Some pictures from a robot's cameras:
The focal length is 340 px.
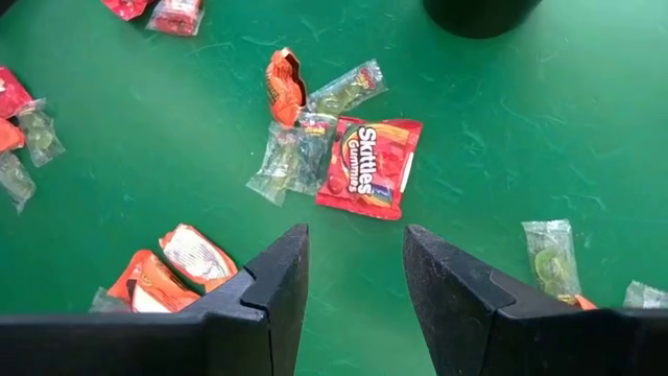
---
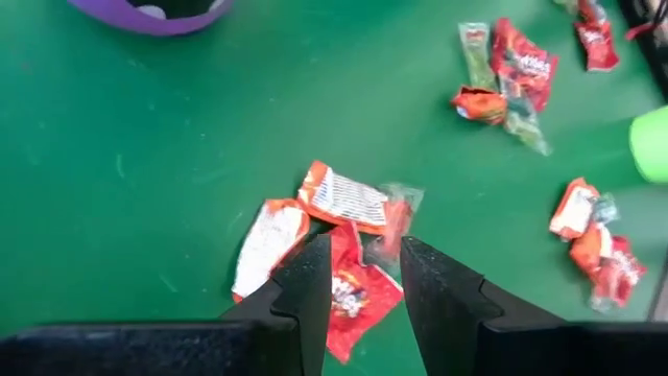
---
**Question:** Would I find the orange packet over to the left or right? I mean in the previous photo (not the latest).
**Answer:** left

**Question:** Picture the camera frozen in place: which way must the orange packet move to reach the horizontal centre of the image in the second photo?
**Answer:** left

